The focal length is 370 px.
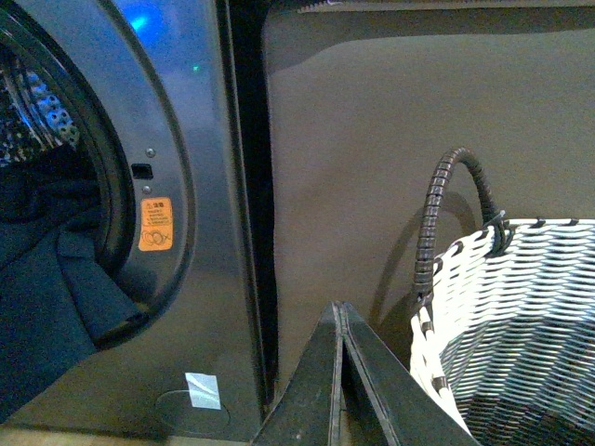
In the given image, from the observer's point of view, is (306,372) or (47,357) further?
(47,357)

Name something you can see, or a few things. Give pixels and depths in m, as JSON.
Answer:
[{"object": "white woven basket", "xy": [521, 317], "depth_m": 0.396}]

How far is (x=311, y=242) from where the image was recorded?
39.0 centimetres

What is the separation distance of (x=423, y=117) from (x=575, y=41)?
0.386ft

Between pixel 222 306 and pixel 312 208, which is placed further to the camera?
pixel 222 306

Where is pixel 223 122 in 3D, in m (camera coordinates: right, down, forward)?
(-0.063, -0.090, 0.314)

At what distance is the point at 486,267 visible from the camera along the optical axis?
0.338 metres

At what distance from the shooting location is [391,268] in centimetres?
39.2

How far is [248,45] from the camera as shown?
309 mm

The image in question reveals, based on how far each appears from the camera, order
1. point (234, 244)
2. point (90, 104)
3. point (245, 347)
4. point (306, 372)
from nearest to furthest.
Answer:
point (306, 372)
point (90, 104)
point (234, 244)
point (245, 347)

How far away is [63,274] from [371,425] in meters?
0.432

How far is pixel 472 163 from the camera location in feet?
0.929

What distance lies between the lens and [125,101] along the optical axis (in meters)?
0.314

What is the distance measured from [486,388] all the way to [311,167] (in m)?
0.361

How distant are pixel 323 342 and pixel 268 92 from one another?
0.281 m

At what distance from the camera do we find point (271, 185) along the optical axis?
390mm

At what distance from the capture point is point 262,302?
44.3 centimetres

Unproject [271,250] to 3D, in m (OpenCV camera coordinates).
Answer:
(-0.031, 0.026, 0.423)
